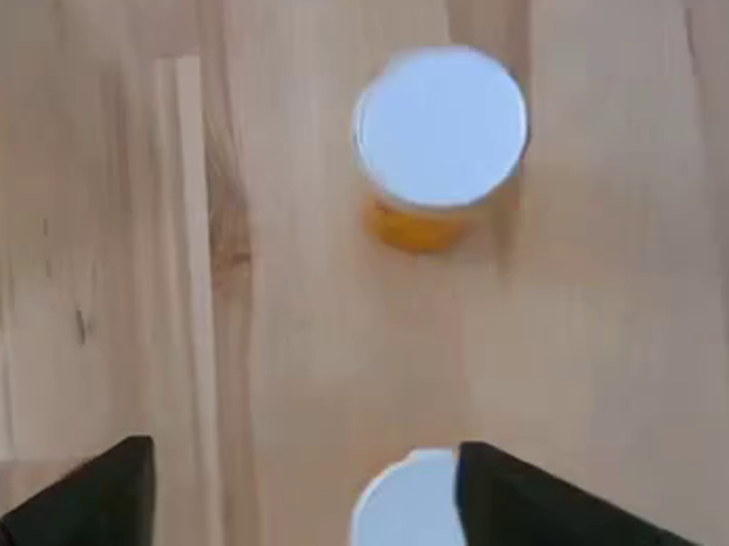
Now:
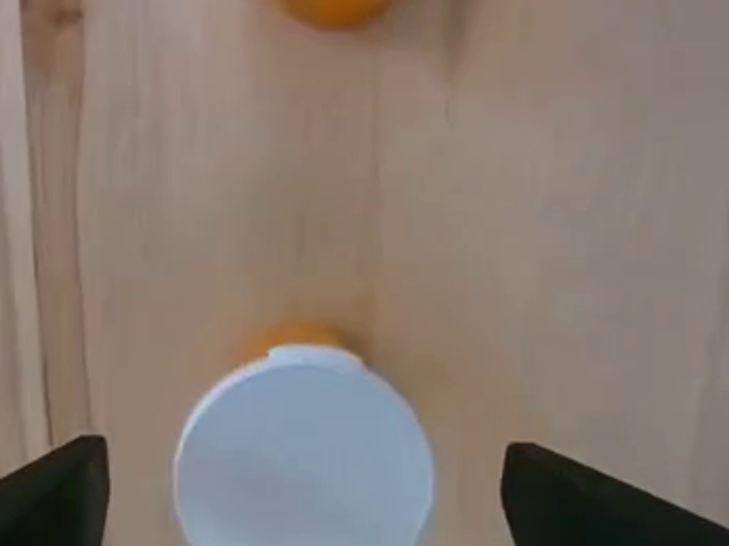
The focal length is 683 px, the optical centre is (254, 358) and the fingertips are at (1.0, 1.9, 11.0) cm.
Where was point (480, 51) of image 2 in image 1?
[524, 264]
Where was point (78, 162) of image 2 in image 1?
[249, 352]
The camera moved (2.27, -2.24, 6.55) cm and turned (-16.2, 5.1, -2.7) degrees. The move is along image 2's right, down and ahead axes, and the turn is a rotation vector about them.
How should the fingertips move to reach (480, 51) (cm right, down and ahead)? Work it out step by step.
In image 1: (524, 264)
Lens distortion: small, but the point shifts too little to triangulate reliably
Depth ~ 16.4 cm
Right of the camera = (x - centre x) * depth / focal length = (480 - 254) * 16.4 / 683 = 5.4 cm
Down from the camera = (y - centre y) * depth / focal length = (51 - 358) * 16.4 / 683 = -7.4 cm
From the fingertips = (right, down, depth) - fingertips = (5.4, -7.4, 16.4) - (1.0, 1.9, 11.0) = (4.4, -9.3, 5.4) cm
Would closing now pinch that exact spot? no
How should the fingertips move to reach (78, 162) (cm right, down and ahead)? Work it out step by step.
In image 1: (249, 352)
Lens distortion: small
Corrected for the turn = (249, 352) rotated by (16.2, -5.1, 2.7) degrees = (191, 151)
Disparity in x = 191 - 78 = 113 px
Pixels from centre = 191 - 254 = -63 px
Depth = (focal length * move right - pixels from centre * move ahead) / disparity = (683 * 2.27 - (-63) * 6.55) / 113 = (1550.41 - (-412.65)) / 113 = 1963.06 / 113 = 17.4 cm
Right of the camera = (x - centre x) * depth / focal length = (78 - 254) * 17.4 / 683 = -4.5 cm
Down from the camera = (y - centre y) * depth / focal length = (162 - 358) * 17.4 / 683 = -5.0 cm
From the fingertips = (right, down, depth) - fingertips = (-4.5, -5.0, 17.4) - (1.0, 1.9, 11.0) = (-5.5, -6.9, 6.4) cm
Would closing now pinch that exact spot? no
